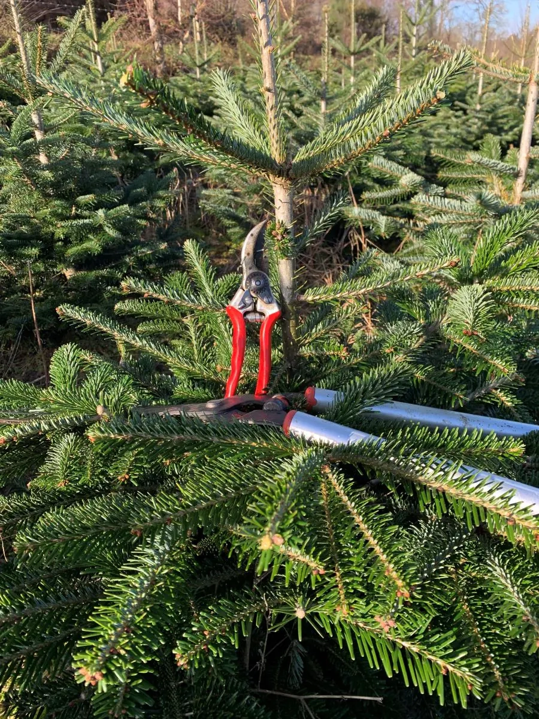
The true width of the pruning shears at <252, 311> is 3 inches.
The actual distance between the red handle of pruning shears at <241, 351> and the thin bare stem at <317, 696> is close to 15 inches.
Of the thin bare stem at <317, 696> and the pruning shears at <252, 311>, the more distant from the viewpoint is the pruning shears.
